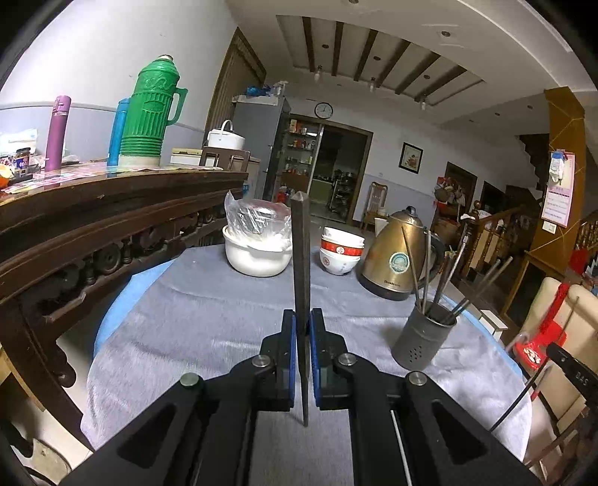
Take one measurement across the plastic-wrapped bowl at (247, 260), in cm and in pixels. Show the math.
Real size: about 14.6 cm
Edges: (225, 246), (286, 266)
Apparent size = sqrt((286 - 225)^2 + (266 - 246)^2) = 64 px
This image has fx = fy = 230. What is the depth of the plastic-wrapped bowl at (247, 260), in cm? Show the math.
Depth = focal length * real size / apparent size = 230 * 14.6 / 64 = 52.5 cm
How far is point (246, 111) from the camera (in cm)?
248.1
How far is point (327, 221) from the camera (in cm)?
445.2
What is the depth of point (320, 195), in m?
4.979
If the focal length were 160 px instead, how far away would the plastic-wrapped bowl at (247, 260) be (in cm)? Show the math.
Depth = focal length * real size / apparent size = 160 * 14.6 / 64 = 36.5 cm
